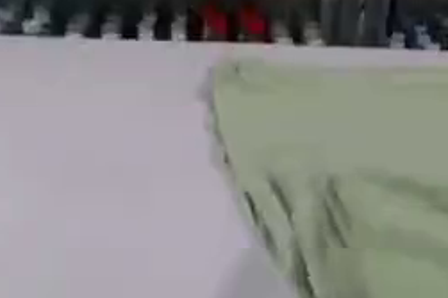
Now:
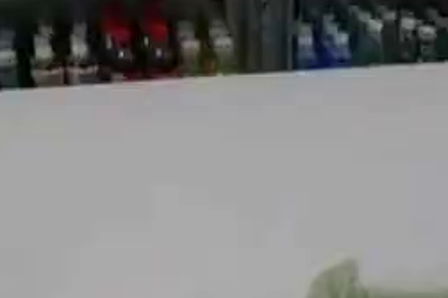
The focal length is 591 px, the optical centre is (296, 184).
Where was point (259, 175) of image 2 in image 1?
[352, 130]
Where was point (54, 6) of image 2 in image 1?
out of view
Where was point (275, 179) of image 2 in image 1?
[367, 135]
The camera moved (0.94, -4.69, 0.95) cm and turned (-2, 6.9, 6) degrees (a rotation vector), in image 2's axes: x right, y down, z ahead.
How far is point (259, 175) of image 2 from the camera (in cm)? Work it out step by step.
Match in image 1: (352, 130)
Lens distortion: small
With the camera's turn undone = (352, 130) rotated by (2, -6.9, -6) degrees = (274, 108)
Parallax in y = 108 - 175 = -67 px
Pixels from centre = 108 - 184 = -76 px
Depth = (focal length · move down - pixels from centre · move ahead) / parallax = (591 · (-4.69) - (-76) · 0.95) / (-67) = (-2771.79 - (-72.2)) / (-67) = -2699.59 / (-67) = 40.3 cm
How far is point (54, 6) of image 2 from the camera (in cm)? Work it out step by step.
Match in image 1: out of view, so can't triangulate
Depth by eye ≈ 131.7 cm
